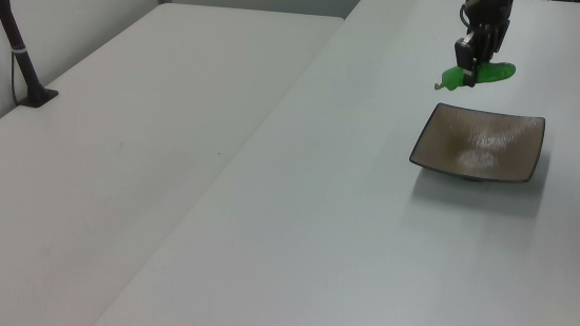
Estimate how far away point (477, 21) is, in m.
1.039
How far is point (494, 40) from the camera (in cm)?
109.2
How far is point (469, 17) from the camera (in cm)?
104.6
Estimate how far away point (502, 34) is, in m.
1.120
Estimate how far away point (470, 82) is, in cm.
112.1
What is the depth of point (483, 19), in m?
1.032
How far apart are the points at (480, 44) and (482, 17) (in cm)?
5.6
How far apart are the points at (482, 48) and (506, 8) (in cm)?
7.7
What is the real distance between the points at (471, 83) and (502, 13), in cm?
14.4
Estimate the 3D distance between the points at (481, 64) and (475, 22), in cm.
11.6
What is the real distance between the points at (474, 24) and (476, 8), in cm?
2.7
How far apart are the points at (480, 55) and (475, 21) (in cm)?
6.5
